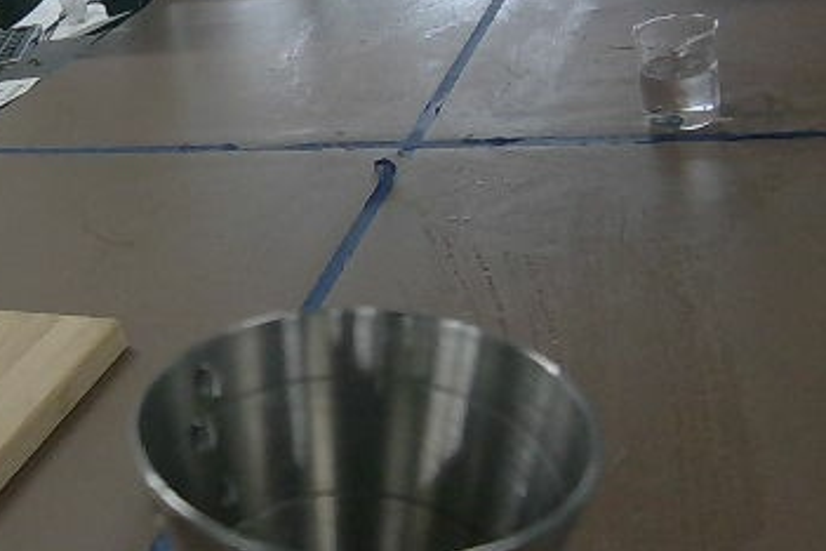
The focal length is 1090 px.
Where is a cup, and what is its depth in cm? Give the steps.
Position in the image: (676, 45)
Edge pixels: (640, 73), (715, 70)
Size in pixels = √((715 - 640)² + (73 - 70)²) = 75 px
Physical size ≈ 4.3 cm
Depth = focal length · physical size / size in pixels = 1090 · 4.3 / 75 = 62.5 cm
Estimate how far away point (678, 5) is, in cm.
85.7
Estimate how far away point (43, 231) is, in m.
0.72
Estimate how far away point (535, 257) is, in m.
0.57
